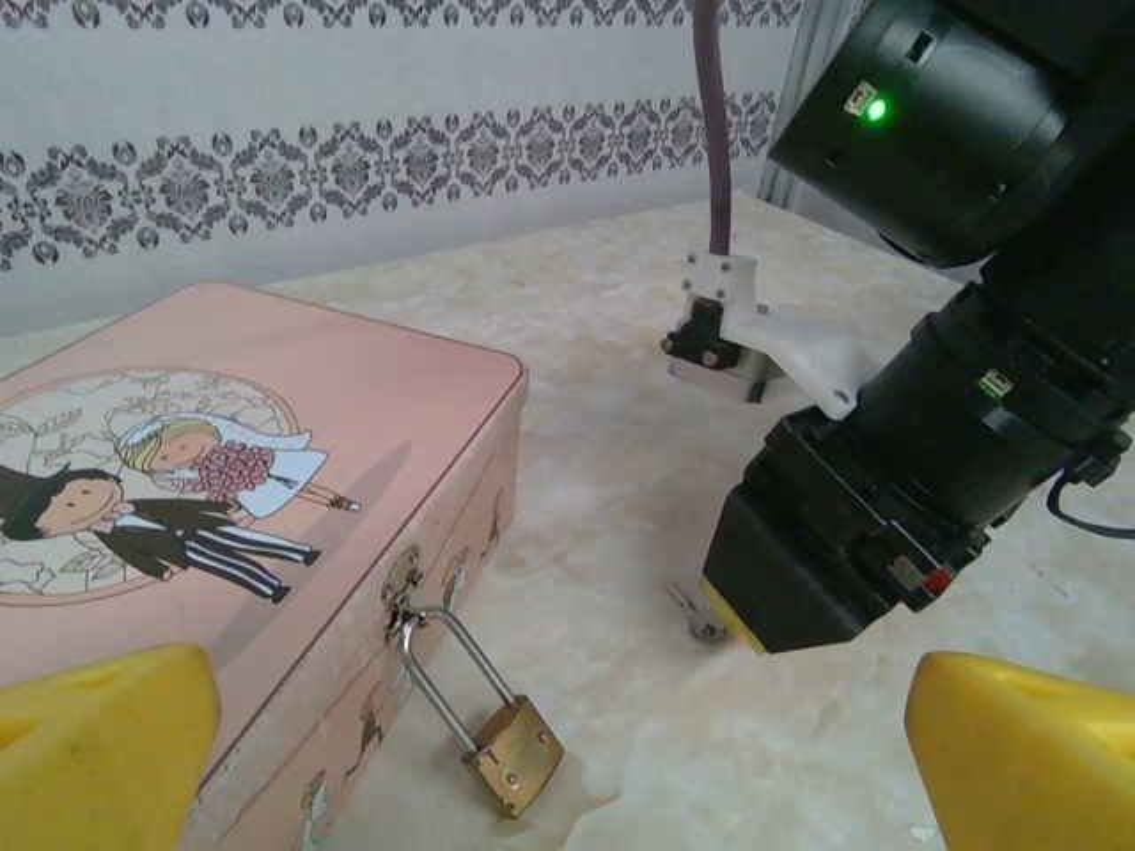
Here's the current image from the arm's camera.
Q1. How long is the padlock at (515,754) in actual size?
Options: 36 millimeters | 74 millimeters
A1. 74 millimeters

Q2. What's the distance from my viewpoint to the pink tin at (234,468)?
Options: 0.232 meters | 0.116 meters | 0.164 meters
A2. 0.232 meters

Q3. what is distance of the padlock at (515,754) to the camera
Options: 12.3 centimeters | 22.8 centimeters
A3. 22.8 centimeters

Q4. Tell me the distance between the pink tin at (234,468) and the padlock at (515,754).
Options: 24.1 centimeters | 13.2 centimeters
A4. 13.2 centimeters

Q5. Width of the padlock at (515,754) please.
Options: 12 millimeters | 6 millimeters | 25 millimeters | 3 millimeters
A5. 25 millimeters

